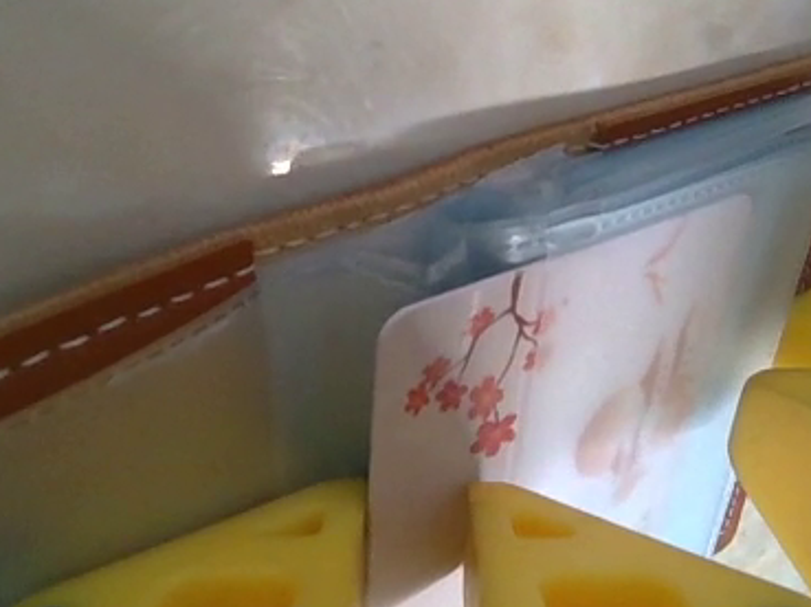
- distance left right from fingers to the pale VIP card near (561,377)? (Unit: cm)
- Right 1.6 centimetres
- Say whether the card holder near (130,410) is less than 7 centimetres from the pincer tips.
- Yes
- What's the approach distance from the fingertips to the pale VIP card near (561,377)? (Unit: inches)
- 0.5 inches
